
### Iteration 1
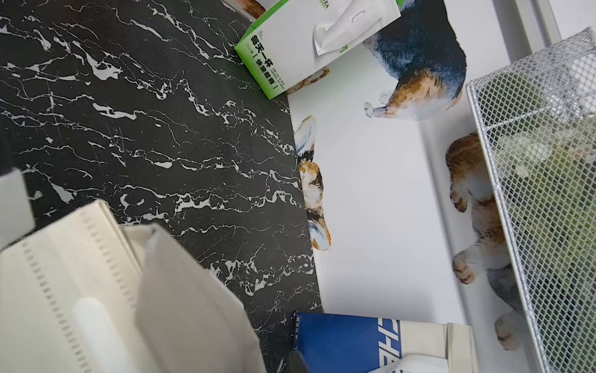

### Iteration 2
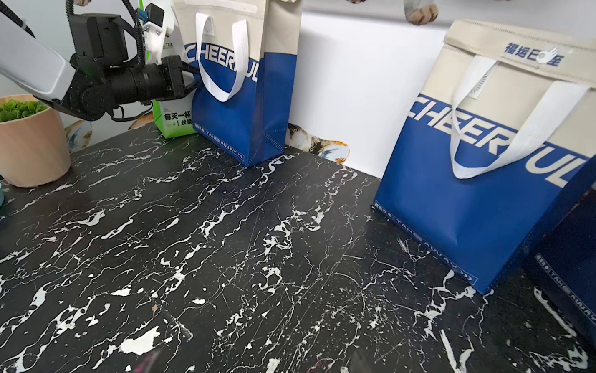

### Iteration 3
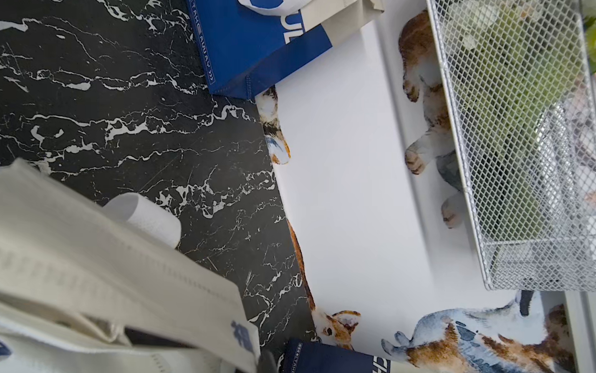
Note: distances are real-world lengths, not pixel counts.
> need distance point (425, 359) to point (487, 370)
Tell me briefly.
The distance from point (425, 359) to point (487, 370) is 9.2cm.
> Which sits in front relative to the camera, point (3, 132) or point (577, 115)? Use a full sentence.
Of point (3, 132) and point (577, 115), nearest the camera position is point (3, 132).
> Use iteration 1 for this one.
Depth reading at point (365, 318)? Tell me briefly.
By my estimate, point (365, 318) is 44.7cm from the camera.
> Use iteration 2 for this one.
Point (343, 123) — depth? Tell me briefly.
Point (343, 123) sits 61.6cm from the camera.
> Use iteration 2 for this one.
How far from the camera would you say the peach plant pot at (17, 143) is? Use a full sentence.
The camera depth at the peach plant pot at (17, 143) is 39.5cm.
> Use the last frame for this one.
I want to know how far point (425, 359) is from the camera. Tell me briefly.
Measured from the camera, point (425, 359) is 55.3cm away.
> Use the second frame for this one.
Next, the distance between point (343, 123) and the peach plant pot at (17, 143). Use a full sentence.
The direct distance between point (343, 123) and the peach plant pot at (17, 143) works out to 58.8cm.
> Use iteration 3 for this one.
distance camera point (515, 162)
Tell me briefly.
The depth of point (515, 162) is 33.9cm.
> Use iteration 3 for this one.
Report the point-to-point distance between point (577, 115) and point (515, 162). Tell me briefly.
The distance from point (577, 115) to point (515, 162) is 5.7cm.
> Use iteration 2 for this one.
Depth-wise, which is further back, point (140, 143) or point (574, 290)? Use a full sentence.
Of the two, point (140, 143) and point (574, 290), the farther is point (140, 143).
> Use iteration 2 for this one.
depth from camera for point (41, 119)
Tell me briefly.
The image puts point (41, 119) at a depth of 41.2cm.
